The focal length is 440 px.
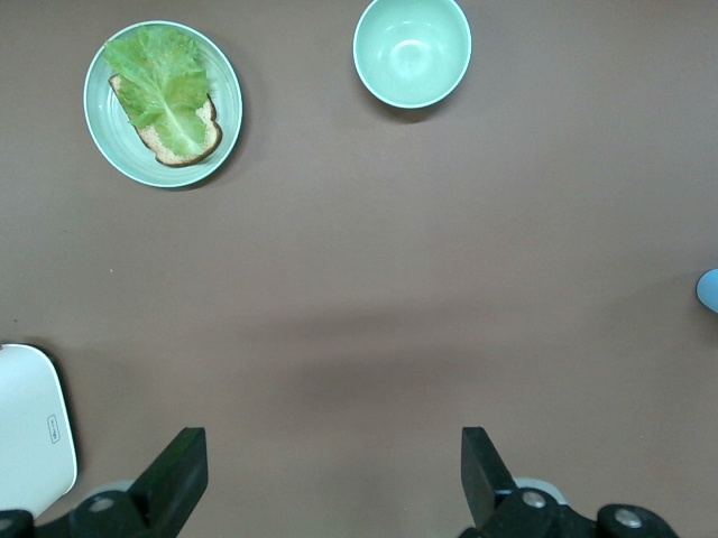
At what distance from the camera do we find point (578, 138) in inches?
21.97

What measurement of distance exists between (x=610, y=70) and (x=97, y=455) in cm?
88.8

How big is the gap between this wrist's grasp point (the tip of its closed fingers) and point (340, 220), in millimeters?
438

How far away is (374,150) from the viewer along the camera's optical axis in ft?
1.858

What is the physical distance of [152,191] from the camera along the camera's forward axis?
0.581m

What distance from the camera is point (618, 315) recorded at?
59.1 cm

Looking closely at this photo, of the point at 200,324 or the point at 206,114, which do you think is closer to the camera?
the point at 206,114

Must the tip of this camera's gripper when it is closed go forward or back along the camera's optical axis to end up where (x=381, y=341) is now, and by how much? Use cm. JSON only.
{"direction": "forward", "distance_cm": 43.9}

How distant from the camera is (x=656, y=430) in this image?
24.17 inches

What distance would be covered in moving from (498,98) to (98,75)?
1.667ft

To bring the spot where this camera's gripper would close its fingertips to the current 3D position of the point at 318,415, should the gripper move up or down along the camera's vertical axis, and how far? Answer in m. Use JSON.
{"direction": "down", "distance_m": 0.140}

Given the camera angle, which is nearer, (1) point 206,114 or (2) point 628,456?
(1) point 206,114

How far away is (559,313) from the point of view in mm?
592

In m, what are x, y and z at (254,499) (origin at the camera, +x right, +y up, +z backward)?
(-0.162, -0.337, -0.644)

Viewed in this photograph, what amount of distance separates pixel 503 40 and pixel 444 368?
0.435 metres

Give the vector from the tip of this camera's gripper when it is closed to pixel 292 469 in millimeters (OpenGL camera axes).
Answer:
(-93, -225, -471)

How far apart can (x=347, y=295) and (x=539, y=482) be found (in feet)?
1.214

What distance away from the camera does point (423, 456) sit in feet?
2.059

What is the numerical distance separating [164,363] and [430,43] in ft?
1.832

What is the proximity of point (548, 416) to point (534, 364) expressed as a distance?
8.0cm

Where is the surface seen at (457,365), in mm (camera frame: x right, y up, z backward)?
(132, -129, -606)

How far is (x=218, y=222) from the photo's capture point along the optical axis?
585mm

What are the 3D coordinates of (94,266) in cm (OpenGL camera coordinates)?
(-37.1, 1.1, -59.7)

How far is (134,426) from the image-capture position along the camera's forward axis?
631mm

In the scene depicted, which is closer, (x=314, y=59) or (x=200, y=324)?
(x=314, y=59)
